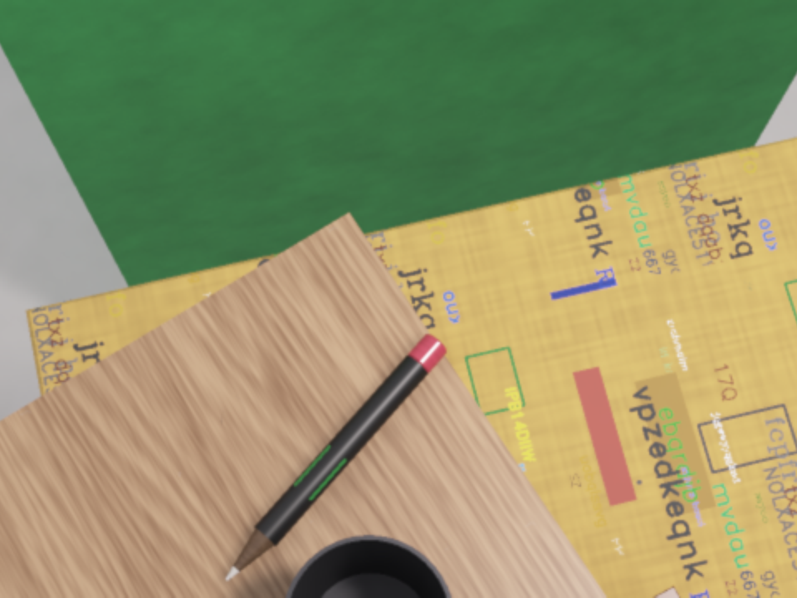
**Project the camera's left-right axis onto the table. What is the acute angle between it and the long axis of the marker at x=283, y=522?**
49°

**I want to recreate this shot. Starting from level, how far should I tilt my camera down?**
73°

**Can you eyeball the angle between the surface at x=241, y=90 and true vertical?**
0°

